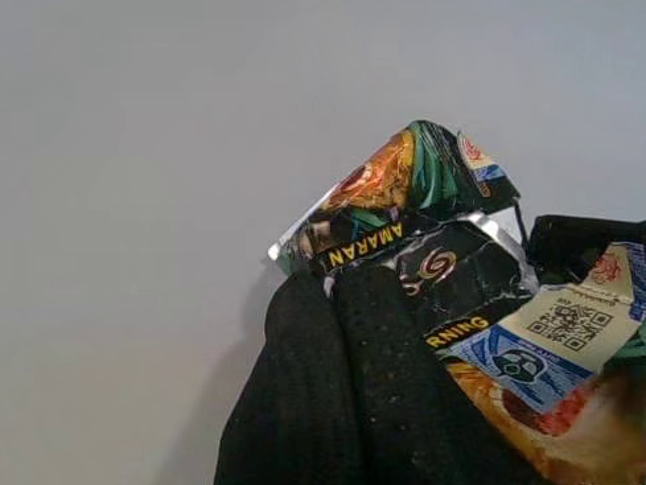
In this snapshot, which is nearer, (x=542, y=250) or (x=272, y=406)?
(x=272, y=406)

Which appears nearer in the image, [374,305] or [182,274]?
[374,305]

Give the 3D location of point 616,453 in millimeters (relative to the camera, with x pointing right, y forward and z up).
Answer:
(41, 77, -30)

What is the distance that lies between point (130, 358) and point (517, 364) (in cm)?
8.2

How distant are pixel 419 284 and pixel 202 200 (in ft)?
0.23

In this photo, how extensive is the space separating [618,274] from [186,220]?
0.10 m

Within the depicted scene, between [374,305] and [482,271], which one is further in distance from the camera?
[482,271]

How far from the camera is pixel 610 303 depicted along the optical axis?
10.0 centimetres

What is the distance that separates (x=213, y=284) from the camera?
0.442 feet

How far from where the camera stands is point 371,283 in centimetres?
9.4

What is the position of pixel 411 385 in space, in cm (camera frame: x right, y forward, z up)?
(1.0, 6.4, -1.7)

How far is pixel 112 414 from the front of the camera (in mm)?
112

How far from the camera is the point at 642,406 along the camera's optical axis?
0.08 m

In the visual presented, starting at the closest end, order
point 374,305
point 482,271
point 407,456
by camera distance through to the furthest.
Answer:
1. point 407,456
2. point 374,305
3. point 482,271

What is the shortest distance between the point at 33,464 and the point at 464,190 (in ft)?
0.35

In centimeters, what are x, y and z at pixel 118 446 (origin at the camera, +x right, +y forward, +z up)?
(-4.2, 10.8, -4.2)

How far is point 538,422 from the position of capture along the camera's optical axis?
8.2cm

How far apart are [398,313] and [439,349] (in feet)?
0.07

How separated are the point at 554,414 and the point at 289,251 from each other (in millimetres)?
58

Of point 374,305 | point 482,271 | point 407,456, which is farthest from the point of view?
point 482,271

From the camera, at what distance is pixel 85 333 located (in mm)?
123

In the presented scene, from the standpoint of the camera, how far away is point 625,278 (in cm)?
10.1

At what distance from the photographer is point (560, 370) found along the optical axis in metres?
0.09
